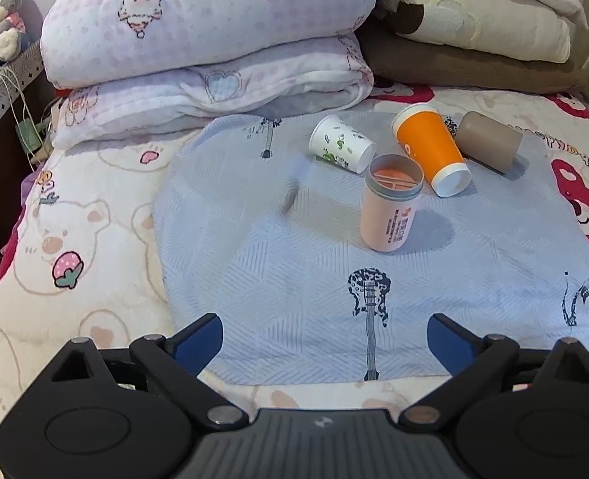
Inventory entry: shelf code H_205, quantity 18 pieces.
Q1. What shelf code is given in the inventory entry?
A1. The shelf code is H_205.

Q2. Looking at this photo, what's the depth of the spot at (213, 116), in cm? Roughly is fine.
A2. approximately 59 cm

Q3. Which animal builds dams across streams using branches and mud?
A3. The beaver

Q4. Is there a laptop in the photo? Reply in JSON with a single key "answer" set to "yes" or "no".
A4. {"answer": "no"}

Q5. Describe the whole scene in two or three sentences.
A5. A light blue cloth with dark tree prints is spread over patterned bedding, and several cup-like containers sit on it, one upright and the others on their sides. Folded bedding and pillows are piled along the back. A dark gripper with two blue-padded fingers reaches in from the bottom.

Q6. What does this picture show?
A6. It shows a gripper facing a few colourful cup-like containers on a pale blue cloth laid over bedding.

